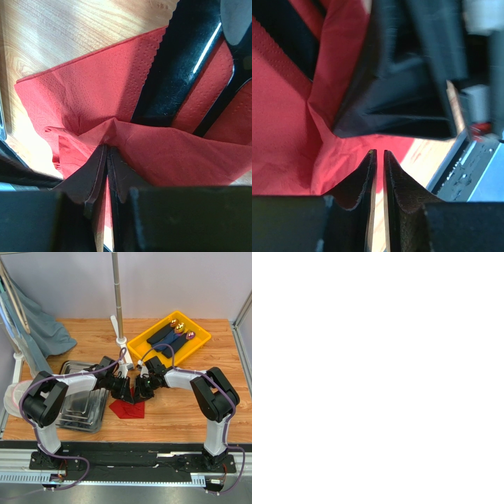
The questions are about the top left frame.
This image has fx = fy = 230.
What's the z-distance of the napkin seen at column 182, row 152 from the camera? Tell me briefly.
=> 4.1 inches, roughly.
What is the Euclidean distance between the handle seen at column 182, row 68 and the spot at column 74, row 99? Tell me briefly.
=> 3.2 inches or so.
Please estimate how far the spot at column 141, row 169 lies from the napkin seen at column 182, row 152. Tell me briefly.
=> 1.2 inches
